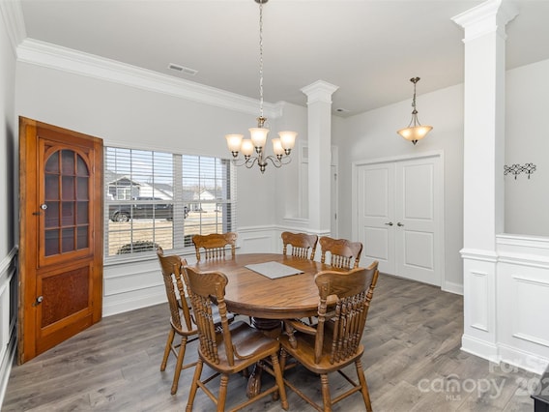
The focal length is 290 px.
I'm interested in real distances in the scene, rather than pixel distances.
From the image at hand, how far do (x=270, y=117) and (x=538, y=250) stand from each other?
12.9 ft

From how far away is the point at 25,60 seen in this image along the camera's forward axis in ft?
9.93

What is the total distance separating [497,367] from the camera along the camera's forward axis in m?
2.36

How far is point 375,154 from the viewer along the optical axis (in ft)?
17.4

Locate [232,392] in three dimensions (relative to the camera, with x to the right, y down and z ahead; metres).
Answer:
(-0.30, 1.35, 2.10)

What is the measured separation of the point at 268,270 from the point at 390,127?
12.5 ft

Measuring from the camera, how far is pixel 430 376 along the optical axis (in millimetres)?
2233

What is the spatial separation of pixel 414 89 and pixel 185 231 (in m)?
3.98

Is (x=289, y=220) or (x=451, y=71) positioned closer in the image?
(x=451, y=71)

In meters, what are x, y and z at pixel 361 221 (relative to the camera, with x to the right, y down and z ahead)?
(1.71, 0.31, 5.66)

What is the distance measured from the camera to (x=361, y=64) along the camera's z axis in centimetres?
353

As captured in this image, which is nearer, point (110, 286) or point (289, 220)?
point (110, 286)

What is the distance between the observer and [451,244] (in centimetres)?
434

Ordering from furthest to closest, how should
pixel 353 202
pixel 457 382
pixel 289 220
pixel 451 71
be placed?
pixel 353 202, pixel 289 220, pixel 451 71, pixel 457 382

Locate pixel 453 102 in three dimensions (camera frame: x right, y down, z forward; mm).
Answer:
(2645, -1532, 4219)

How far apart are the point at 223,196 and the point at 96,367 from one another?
2673mm

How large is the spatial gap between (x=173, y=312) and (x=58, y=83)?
9.42 ft

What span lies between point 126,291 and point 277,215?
2.51 meters

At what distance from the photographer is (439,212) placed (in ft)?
14.7

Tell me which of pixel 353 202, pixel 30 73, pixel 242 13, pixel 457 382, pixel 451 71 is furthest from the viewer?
pixel 353 202

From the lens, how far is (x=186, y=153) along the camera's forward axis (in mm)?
4096

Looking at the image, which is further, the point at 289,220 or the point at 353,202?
the point at 353,202

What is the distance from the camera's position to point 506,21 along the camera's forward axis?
2.55 m
